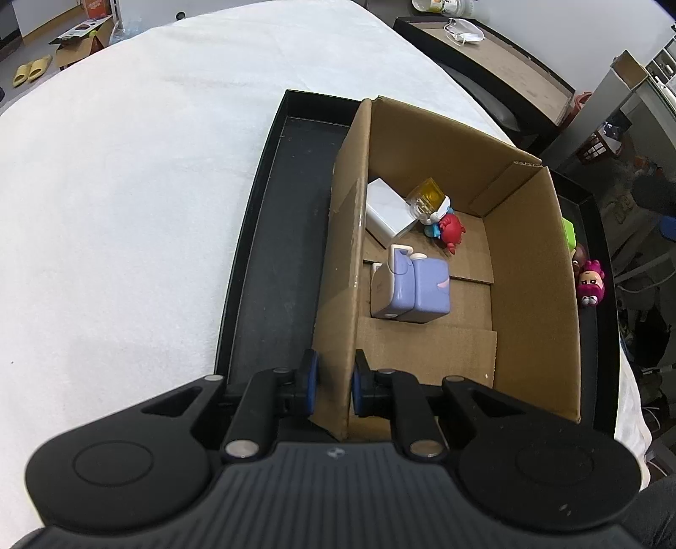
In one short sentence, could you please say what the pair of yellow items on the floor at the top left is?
They are a pair of slippers.
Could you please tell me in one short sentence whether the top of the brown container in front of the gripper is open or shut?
The top of the brown container is open.
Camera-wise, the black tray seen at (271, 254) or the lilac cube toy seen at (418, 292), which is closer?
the lilac cube toy
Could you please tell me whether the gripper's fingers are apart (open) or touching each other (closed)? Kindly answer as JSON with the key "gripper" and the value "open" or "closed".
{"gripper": "open"}
